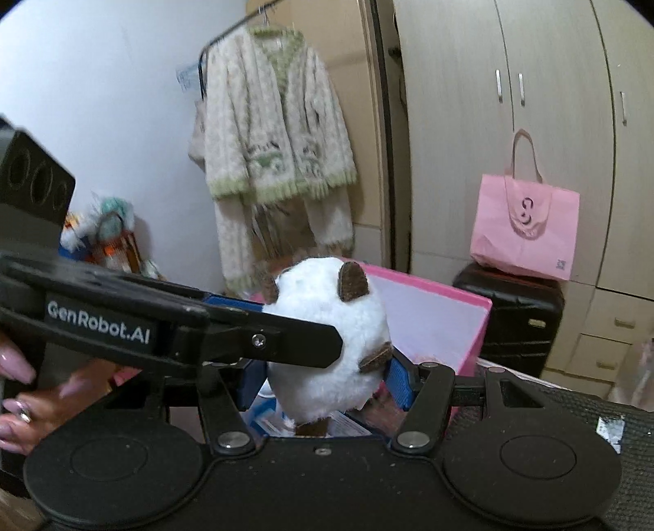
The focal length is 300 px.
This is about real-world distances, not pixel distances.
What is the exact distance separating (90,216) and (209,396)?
4.177 feet

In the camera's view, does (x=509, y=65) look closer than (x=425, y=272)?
Yes

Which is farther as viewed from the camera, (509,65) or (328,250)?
(328,250)

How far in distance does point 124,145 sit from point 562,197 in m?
1.643

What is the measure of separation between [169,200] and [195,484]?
1.510 meters

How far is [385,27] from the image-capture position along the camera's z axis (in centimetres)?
92.4

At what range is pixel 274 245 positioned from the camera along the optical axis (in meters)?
1.570

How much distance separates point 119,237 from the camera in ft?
3.514

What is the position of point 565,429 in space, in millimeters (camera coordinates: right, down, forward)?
(55, 33, 47)

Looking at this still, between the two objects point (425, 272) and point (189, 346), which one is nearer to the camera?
point (189, 346)

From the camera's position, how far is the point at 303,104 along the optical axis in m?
0.950

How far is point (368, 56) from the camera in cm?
92.2

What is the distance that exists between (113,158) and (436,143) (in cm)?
130.1

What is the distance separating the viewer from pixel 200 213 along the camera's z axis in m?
1.442

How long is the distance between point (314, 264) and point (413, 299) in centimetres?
21.9

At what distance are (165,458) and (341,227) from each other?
125.9cm

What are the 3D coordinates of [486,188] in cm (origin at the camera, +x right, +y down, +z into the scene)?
(47.9, -28.1, 76.9)

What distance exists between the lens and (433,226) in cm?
98.8

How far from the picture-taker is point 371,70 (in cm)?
95.3

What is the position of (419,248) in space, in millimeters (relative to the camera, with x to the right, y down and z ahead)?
(347, -131, 1054)

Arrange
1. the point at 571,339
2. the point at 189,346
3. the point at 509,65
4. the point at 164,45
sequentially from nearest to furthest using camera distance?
the point at 189,346 → the point at 509,65 → the point at 571,339 → the point at 164,45

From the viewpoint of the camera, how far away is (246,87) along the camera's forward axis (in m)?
0.792

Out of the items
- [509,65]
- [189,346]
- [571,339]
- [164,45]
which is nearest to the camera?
[189,346]
